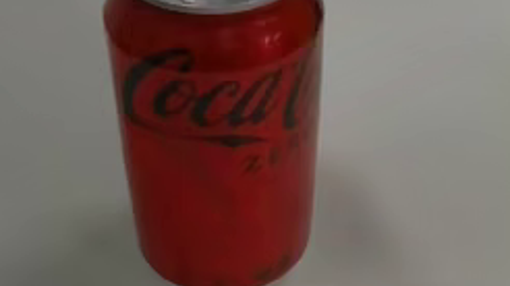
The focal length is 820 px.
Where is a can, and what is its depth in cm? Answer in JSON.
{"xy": [216, 108], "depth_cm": 22.9}
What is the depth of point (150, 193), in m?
0.26
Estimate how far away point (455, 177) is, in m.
0.35
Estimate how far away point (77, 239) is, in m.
0.31
